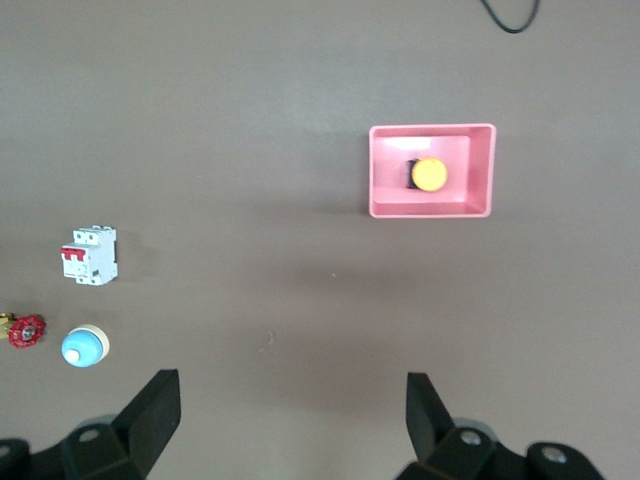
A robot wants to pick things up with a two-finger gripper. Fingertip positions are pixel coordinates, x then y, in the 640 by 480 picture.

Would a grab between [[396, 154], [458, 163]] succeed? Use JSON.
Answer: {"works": true}

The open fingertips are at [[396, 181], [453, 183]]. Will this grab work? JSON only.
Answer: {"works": true}

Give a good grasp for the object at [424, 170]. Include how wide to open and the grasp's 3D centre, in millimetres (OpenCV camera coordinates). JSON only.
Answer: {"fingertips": [[419, 197], [431, 148]], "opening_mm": 60, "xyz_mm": [128, -85, 479]}

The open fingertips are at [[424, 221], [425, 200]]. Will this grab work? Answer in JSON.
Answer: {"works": true}

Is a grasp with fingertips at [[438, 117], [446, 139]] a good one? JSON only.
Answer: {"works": true}

